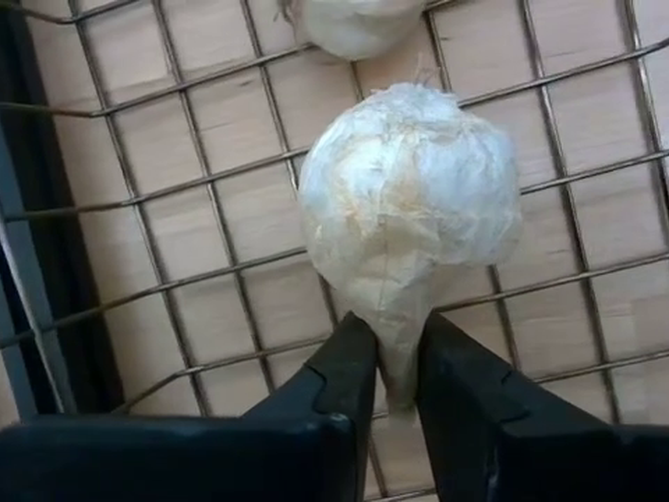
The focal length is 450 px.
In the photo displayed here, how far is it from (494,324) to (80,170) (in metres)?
0.151

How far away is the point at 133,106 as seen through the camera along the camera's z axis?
0.511ft

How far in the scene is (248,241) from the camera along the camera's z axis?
158mm

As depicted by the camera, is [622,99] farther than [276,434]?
Yes

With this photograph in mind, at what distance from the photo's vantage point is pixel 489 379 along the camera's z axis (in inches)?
2.71

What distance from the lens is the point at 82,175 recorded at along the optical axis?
0.157 metres

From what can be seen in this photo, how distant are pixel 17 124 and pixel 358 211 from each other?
12.2cm

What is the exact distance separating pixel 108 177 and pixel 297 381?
12.2 cm

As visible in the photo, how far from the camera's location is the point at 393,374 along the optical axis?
90 mm

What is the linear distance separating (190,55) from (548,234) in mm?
132

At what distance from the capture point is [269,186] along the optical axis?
0.152 meters

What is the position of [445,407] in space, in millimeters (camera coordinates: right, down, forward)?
(20, 28, 81)

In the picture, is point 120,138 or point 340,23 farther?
point 120,138

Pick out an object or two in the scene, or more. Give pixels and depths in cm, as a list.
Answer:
- white bulb [409,195]: 7.8 cm

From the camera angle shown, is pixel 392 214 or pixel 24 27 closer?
pixel 392 214

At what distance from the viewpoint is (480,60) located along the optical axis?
0.139 metres

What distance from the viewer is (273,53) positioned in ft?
0.477

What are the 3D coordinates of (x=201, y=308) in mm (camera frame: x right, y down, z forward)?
(-48, 21, 163)
